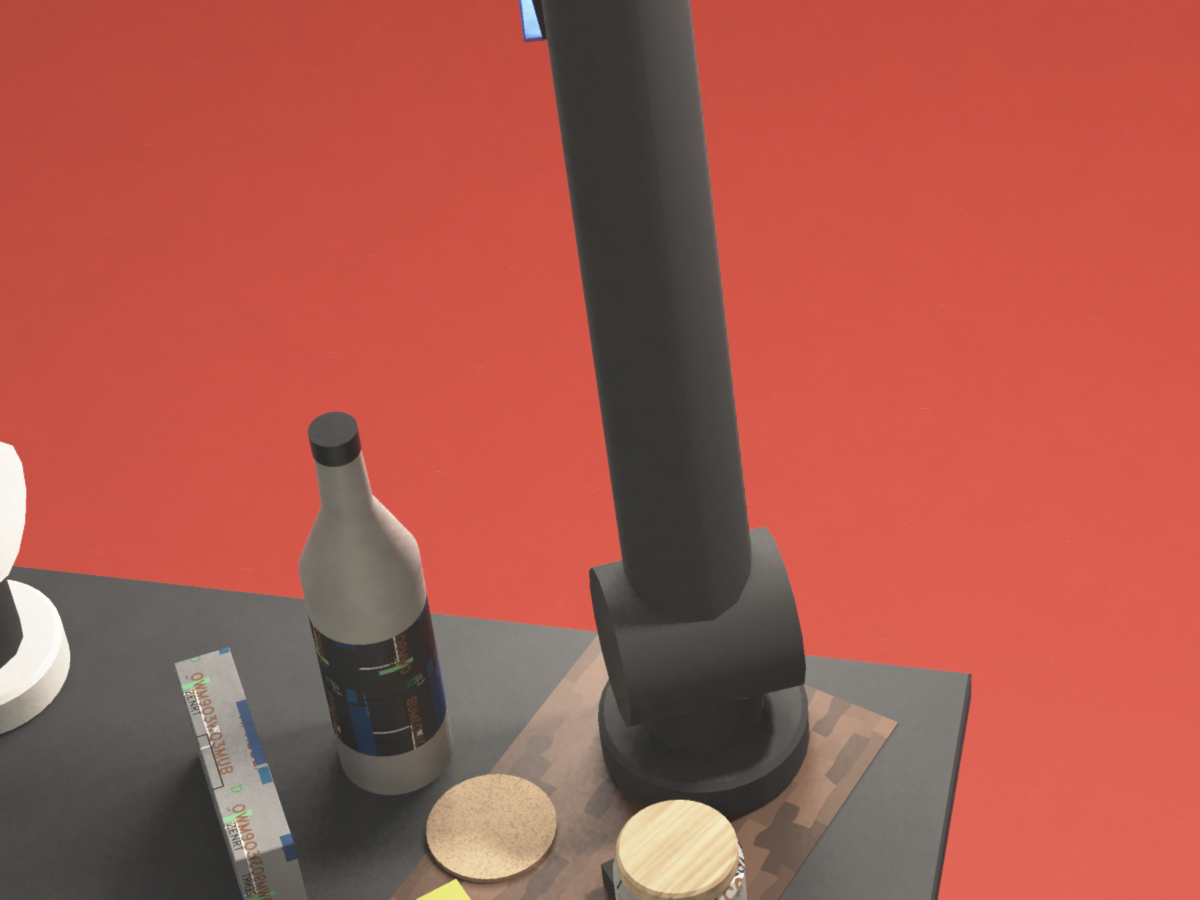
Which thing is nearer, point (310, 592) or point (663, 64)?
point (663, 64)

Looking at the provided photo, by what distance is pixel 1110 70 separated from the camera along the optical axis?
346.3 centimetres

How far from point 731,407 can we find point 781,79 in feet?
5.98

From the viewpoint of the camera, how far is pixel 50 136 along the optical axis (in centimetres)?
353.2

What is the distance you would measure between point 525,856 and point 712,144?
169.0 centimetres

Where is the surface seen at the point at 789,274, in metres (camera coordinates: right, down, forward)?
(0.212, -0.197, 3.249)

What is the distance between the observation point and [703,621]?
1791 millimetres

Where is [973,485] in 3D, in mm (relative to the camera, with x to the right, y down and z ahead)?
(386, 37, 2995)

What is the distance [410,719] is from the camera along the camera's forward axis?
186.5 cm

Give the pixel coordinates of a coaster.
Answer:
[491,828]

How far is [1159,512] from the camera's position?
116.06 inches

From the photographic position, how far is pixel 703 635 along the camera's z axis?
1.79 m

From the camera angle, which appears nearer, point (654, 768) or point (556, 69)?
point (556, 69)

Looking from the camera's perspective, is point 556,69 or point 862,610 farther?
point 862,610

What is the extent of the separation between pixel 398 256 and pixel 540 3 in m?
1.49

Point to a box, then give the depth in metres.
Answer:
[239, 779], 1.809 metres

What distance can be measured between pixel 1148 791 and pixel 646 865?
3.740ft

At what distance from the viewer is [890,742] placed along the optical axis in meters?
1.91

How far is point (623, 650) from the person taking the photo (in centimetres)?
178.6
